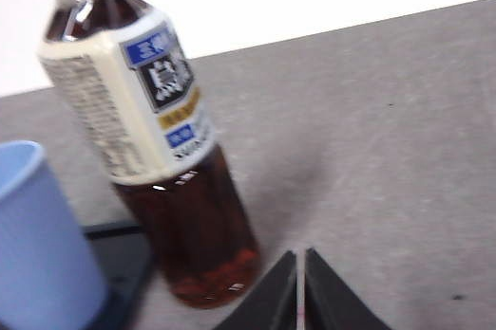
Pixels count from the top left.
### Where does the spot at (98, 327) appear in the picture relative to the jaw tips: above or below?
below

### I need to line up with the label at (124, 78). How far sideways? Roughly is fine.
left: 80 mm

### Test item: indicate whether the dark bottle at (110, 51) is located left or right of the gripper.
left

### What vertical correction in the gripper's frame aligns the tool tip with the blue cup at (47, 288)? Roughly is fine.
down: 83 mm

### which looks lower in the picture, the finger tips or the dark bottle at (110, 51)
the finger tips

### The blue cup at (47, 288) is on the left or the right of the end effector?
left

